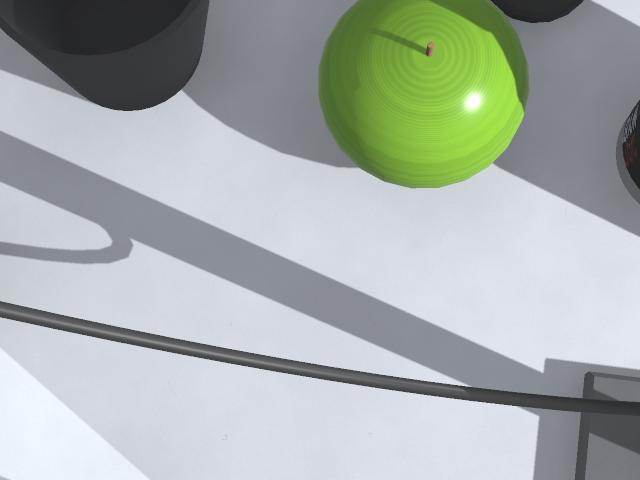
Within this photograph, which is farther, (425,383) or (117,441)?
(117,441)

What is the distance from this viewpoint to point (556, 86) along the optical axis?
65.7cm

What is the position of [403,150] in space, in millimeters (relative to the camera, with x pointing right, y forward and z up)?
(31, 589, 34)

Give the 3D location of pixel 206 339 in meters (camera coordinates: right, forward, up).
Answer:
(-0.046, 0.637, -0.040)

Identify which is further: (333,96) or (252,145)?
(252,145)

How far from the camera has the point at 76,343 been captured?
2.091 feet

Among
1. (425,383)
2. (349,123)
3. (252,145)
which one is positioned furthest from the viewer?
(252,145)

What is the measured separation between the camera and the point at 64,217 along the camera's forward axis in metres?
0.648

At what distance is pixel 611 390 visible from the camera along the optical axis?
24.32 inches

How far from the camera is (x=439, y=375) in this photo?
0.634 meters

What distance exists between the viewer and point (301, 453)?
62.8 centimetres

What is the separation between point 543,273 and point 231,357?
0.194 meters

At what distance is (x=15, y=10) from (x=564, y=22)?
23.0cm

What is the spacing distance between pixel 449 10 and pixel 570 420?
172 mm

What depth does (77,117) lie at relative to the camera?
0.656 m

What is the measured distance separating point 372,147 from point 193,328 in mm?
110

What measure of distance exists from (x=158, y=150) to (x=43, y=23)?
7.0cm

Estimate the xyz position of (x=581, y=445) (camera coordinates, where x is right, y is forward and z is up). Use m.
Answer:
(0.103, 0.617, -0.081)

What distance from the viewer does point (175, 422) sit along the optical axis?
0.631 meters

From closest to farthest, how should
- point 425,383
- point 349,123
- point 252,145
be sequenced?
1. point 425,383
2. point 349,123
3. point 252,145

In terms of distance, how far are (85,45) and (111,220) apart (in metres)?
0.075

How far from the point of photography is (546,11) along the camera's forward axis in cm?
65.3

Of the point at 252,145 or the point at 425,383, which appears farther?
the point at 252,145
